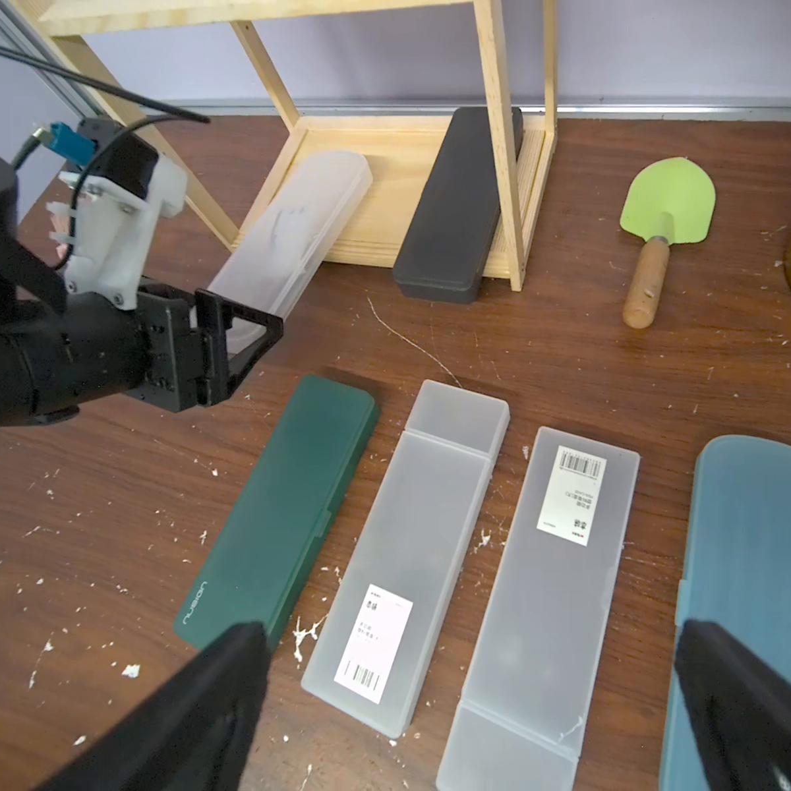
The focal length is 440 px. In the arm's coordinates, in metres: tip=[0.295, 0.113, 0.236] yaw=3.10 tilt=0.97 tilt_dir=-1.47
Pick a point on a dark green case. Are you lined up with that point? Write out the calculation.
Dark green case: at (265, 550)
Going straight down, the gripper lands at: (520, 654)
Offset right in the picture ≈ -0.183 m
Offset up in the picture ≈ 0.060 m
Picture right, in the arm's axes = (cos(yaw), sin(yaw)) = (cos(3.10), sin(3.10)) = (-0.999, 0.042)
Picture up, in the arm's axes = (-sin(yaw), cos(yaw)) = (-0.042, -0.999)
Move = offset right × picture right + offset up × picture up = -0.183 × (-0.999, 0.042) + 0.060 × (-0.042, -0.999) = (0.180, -0.068) m
Target = tip + move = (0.295, 0.113) + (0.180, -0.068) = (0.475, 0.045) m
Length of the move = √(0.180² + (-0.068)²) = 0.192 m
Lined up (within 0.02 m)? 0.192 ≥ 0.02, so no
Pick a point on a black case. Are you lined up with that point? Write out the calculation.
Black case: at (441, 259)
Going straight down, the gripper lands at: (520, 654)
Offset right in the picture ≈ -0.047 m
Offset up in the picture ≈ 0.273 m
Picture right, in the arm's axes = (cos(yaw), sin(yaw)) = (cos(3.10), sin(3.10)) = (-0.999, 0.042)
Picture up, in the arm's axes = (-sin(yaw), cos(yaw)) = (-0.042, -0.999)
Move = offset right × picture right + offset up × picture up = -0.047 × (-0.999, 0.042) + 0.273 × (-0.042, -0.999) = (0.035, -0.275) m
Target = tip + move = (0.295, 0.113) + (0.035, -0.275) = (0.330, -0.162) m
Length of the move = √(0.035² + (-0.275)²) = 0.277 m
Lined up (within 0.02 m)? 0.277 ≥ 0.02, so no
